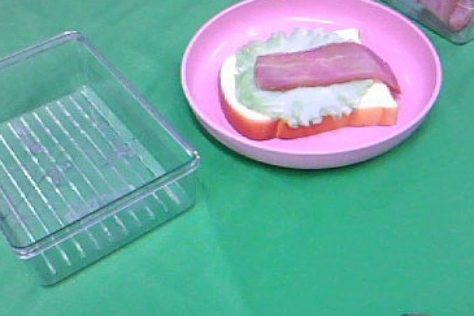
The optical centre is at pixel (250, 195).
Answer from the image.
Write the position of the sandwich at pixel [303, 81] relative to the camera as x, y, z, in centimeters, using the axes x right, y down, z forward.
[4.2, -9.1, 51.1]
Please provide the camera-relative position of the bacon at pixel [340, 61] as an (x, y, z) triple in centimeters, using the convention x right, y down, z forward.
[7.3, -10.8, 51.8]
